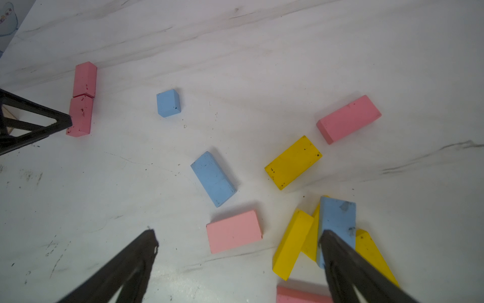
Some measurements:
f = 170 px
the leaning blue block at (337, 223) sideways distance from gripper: Right by 9.6 cm.
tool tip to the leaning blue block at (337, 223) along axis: 5.2 cm.
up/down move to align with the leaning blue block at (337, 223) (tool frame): Down by 4.6 cm.
